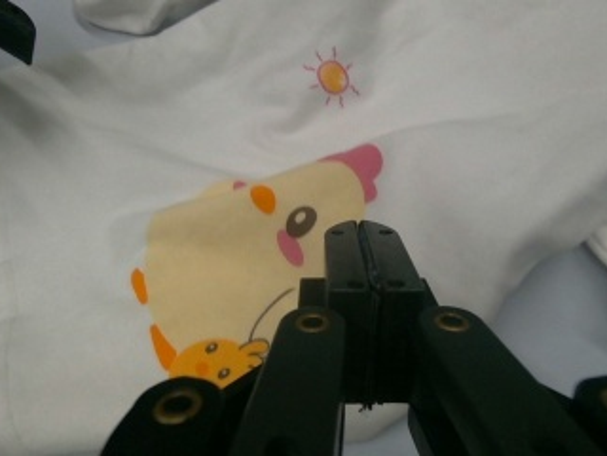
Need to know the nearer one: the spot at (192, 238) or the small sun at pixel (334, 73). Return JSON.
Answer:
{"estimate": "spot at (192, 238)"}
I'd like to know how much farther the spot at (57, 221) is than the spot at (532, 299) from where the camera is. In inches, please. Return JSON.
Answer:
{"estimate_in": 2.0}
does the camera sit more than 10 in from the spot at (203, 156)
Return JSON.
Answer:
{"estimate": false}
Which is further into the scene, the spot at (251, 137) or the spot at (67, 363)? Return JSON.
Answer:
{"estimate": "spot at (251, 137)"}
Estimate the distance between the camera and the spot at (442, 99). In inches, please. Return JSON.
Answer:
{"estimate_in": 7.4}
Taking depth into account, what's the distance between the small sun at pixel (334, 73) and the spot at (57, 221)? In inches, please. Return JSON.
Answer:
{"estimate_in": 5.8}
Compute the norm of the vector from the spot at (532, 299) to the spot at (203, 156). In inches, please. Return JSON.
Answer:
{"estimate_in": 5.9}
